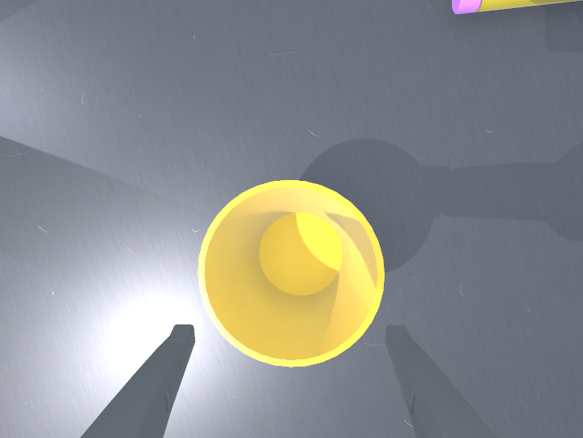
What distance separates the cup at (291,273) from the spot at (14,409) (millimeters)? ~218 millimeters
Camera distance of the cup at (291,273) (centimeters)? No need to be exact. ~25 centimeters
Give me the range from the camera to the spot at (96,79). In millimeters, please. ~260 millimeters
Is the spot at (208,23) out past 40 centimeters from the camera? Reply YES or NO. NO
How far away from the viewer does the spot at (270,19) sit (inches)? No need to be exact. ~10 inches
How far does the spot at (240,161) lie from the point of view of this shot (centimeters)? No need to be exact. ~25 centimeters
